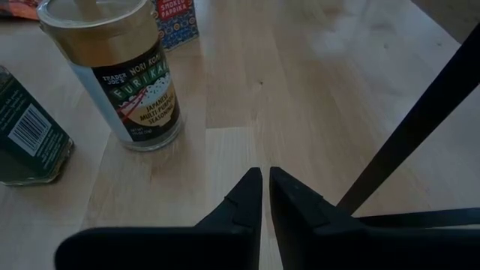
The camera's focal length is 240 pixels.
With respect to the gripper tips, the lateral displacement of the tan-lidded jar at <127, 75> is 8 centimeters left.
The up/down offset of the tan-lidded jar at <127, 75> from the tool axis, in the gripper's frame, is 4 centimeters up.
